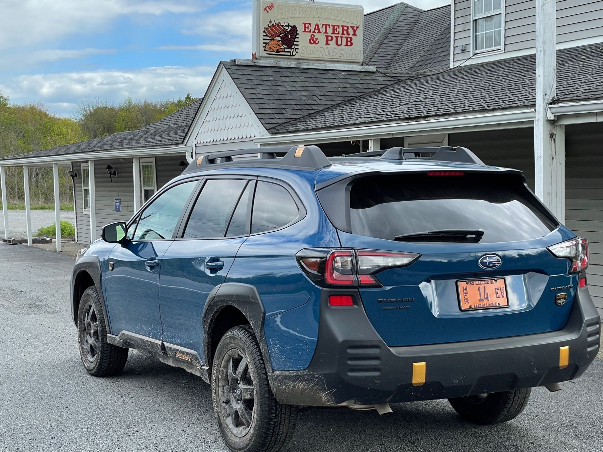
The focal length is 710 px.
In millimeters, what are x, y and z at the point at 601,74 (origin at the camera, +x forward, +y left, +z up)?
(8934, -3754, 1904)

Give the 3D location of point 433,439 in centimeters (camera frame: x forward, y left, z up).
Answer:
(462, -85, -138)

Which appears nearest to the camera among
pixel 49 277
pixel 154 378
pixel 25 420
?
pixel 25 420

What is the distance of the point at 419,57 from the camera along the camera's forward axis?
16308 millimetres

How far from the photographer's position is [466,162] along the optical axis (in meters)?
4.47

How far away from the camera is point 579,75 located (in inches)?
364

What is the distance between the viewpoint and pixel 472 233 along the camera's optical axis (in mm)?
3798

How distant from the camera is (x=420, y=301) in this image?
143 inches

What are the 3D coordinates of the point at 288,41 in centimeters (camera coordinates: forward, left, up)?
(1509, 28, 390)

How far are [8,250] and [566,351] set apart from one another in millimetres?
19409

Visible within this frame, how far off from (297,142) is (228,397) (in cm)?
858

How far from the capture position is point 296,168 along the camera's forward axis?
14.1 feet

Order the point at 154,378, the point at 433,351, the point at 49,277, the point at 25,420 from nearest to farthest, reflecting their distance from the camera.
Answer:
the point at 433,351
the point at 25,420
the point at 154,378
the point at 49,277

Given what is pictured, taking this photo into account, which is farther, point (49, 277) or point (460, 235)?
point (49, 277)

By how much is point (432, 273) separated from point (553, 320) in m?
0.84

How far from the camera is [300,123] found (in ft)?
41.3

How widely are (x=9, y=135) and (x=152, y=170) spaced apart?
44192mm

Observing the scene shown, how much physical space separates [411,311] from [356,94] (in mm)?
11241

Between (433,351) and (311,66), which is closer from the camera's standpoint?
(433,351)

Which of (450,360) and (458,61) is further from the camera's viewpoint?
(458,61)

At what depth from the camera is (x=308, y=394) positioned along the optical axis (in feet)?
12.2

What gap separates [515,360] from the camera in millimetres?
3776

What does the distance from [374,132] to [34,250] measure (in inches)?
544
